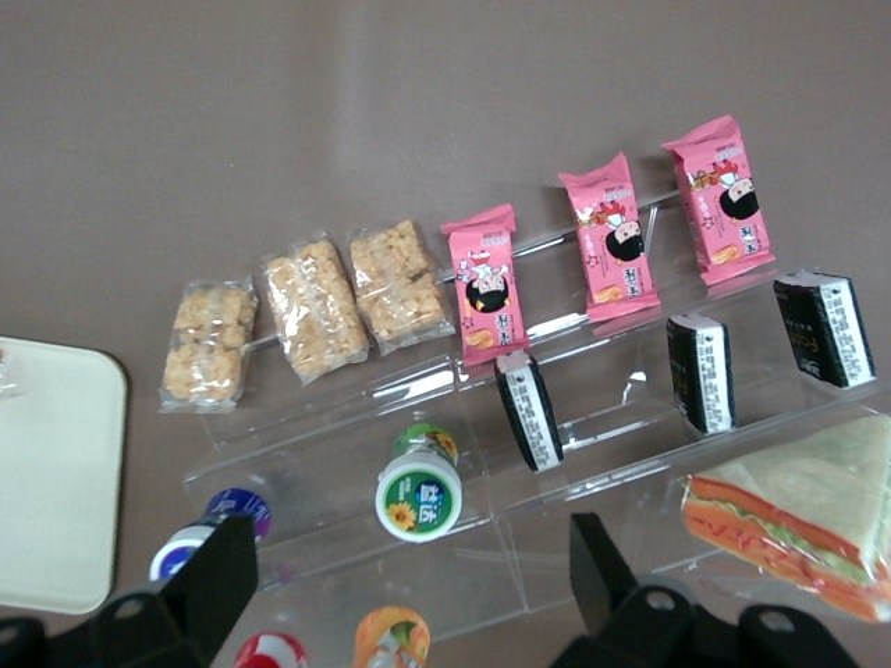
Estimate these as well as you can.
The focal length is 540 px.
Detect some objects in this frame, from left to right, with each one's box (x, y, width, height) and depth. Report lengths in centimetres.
1. white plastic tray: [0, 337, 127, 277]; 50.9 cm
2. pink snack packet: [441, 205, 88, 161]; 43.0 cm
3. pink snack packet: [560, 152, 100, 171]; 42.1 cm
4. pink snack packet: [663, 116, 112, 169]; 40.9 cm
5. wrapped sandwich: [682, 415, 209, 207]; 28.4 cm

